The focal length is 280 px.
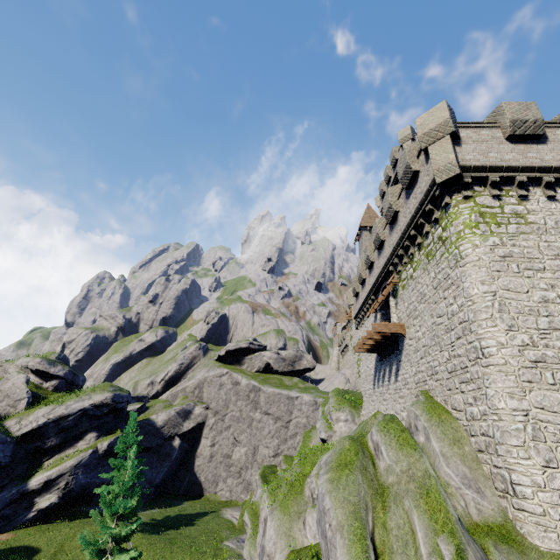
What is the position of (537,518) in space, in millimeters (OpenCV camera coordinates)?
(6406, 5928, 6961)

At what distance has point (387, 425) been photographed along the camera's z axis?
10078mm

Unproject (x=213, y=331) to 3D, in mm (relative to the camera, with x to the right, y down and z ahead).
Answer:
(-17459, 13528, 74000)

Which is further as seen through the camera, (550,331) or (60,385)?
(60,385)

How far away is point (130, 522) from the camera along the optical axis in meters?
30.0

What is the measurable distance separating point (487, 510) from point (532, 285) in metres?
6.97

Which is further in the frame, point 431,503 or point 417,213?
point 417,213

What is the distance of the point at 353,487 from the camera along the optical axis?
7.92 metres

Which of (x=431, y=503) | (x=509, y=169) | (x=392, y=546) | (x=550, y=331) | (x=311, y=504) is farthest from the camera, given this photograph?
(x=311, y=504)

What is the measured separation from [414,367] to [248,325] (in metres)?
65.3

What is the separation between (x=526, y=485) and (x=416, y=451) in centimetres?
260

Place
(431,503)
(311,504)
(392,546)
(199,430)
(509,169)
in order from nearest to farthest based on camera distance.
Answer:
(392,546)
(431,503)
(509,169)
(311,504)
(199,430)

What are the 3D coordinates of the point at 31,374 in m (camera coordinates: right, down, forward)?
(-33.80, 12.94, 38.16)

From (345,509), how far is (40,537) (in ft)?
113

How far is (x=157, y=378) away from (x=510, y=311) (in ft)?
187

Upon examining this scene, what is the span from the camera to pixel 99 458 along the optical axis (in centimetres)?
3183

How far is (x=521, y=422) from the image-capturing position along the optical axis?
7.80 meters

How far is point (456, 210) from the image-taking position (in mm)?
11258

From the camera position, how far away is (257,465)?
1547 inches

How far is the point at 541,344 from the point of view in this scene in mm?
8578

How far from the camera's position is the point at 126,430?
30062mm

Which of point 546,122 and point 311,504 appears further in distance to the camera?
point 311,504

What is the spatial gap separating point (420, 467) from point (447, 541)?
1974 mm
